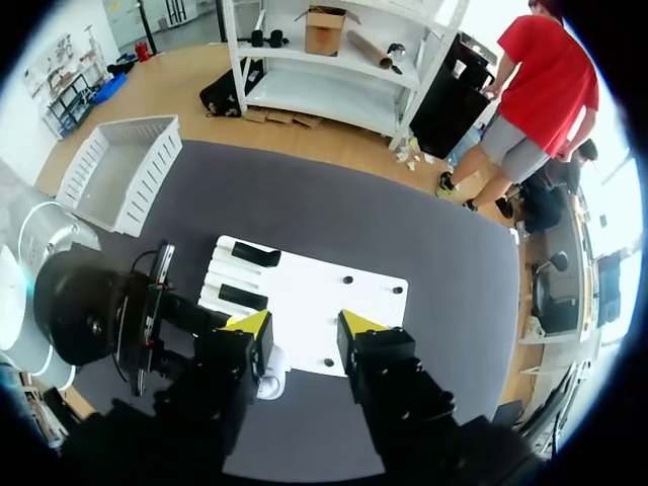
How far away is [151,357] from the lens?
4.05 inches

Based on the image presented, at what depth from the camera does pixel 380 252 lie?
32.3 centimetres

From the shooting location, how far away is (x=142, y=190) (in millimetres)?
277

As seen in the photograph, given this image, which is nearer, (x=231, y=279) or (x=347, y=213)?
(x=231, y=279)

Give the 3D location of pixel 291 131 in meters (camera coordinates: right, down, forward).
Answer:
(-0.140, -0.727, 1.356)

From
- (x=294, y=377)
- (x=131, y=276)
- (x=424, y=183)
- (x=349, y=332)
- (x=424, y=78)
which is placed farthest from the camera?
(x=424, y=183)

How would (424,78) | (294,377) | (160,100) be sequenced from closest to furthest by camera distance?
(294,377) < (424,78) < (160,100)

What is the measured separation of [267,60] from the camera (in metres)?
1.314

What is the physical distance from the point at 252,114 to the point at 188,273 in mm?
1449

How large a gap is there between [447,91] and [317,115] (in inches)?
36.81

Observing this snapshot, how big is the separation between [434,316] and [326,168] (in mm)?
318

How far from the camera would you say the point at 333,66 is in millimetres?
1288

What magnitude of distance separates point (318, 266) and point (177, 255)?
222 millimetres

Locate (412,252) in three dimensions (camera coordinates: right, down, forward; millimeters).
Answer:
(168, 28, 328)

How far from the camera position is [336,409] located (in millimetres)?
237

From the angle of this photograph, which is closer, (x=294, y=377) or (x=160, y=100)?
(x=294, y=377)

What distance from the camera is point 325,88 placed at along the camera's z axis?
1337 millimetres

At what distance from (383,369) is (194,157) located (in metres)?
0.437

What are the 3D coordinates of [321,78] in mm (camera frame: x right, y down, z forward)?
(81, -1269, 1383)

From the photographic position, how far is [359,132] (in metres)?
1.403

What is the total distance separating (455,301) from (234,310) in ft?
1.192

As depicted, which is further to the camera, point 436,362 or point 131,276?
point 436,362

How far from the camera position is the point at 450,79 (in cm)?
82.3
